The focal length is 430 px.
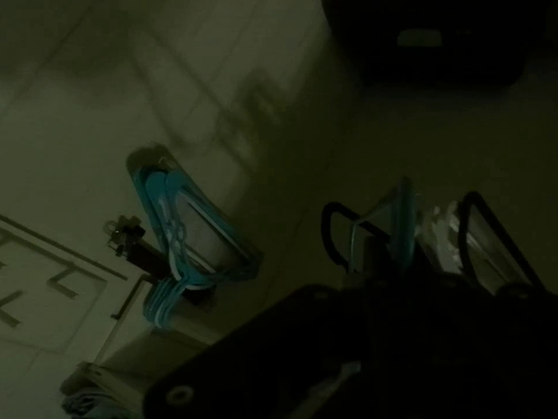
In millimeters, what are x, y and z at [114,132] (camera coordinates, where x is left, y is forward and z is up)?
(275, 749, 129)

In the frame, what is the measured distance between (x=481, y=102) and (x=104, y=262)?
3.296 feet

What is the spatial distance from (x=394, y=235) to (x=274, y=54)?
3.155ft

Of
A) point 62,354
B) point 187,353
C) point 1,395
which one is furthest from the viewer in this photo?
point 187,353

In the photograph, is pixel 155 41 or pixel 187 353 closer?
pixel 155 41

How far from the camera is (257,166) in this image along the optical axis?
3.451ft

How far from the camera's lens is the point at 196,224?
85.0 cm

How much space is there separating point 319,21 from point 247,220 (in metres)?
0.572

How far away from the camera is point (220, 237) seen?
0.913 metres

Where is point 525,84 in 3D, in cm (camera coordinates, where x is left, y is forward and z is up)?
(-65.6, 108.7, 33.3)

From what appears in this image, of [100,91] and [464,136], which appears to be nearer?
[100,91]

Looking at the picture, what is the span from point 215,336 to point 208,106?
18.21 inches

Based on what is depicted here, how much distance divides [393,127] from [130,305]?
0.847m

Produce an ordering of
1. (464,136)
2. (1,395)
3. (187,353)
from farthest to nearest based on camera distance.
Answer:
(464,136) > (187,353) > (1,395)

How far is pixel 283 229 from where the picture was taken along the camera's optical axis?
1.181 metres

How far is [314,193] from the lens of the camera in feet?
4.128

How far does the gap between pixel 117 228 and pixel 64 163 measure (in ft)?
0.473

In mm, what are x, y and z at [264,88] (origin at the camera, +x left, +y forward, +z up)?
(33, 1026, 289)

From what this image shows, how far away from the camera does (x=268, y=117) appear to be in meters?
1.052

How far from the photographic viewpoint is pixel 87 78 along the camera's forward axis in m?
0.698

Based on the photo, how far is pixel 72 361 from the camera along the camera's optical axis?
2.482 ft

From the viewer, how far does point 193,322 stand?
755 mm

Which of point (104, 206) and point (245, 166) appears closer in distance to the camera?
point (104, 206)
